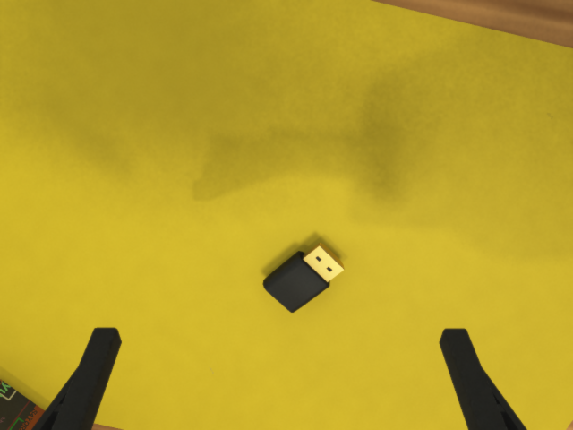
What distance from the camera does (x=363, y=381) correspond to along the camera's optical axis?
0.20 meters

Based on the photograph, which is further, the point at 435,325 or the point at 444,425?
the point at 444,425

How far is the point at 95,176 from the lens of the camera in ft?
0.56

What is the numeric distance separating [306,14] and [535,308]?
0.469 ft

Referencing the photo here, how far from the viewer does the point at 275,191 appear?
0.17m

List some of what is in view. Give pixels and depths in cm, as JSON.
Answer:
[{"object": "plug", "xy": [303, 277], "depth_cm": 17.2}]

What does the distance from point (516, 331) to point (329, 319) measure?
7.7 cm

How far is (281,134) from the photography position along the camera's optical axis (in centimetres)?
15.7

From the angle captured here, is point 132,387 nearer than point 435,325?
No

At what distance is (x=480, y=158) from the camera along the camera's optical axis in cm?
15.5

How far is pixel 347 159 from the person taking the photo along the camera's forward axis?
0.522 ft

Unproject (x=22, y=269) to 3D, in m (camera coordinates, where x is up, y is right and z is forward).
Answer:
(-0.023, -0.113, 0.191)

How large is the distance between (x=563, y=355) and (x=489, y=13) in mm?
142

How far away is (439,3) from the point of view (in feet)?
0.45

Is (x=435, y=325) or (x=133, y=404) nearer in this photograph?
(x=435, y=325)

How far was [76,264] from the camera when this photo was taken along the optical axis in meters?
0.19

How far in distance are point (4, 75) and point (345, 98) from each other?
0.390 ft

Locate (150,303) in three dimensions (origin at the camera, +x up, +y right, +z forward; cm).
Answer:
(-3.8, -5.9, 19.3)
